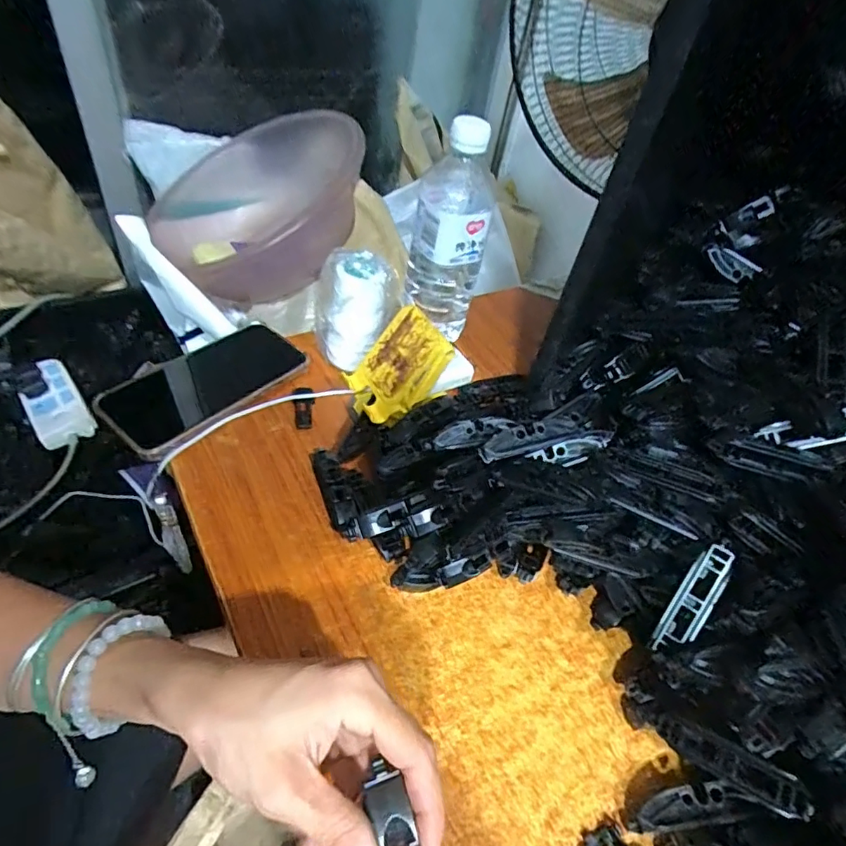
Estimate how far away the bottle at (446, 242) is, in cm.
49.7
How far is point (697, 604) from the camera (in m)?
0.314
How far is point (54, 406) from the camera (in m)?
0.796
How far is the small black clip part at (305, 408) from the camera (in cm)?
46.2
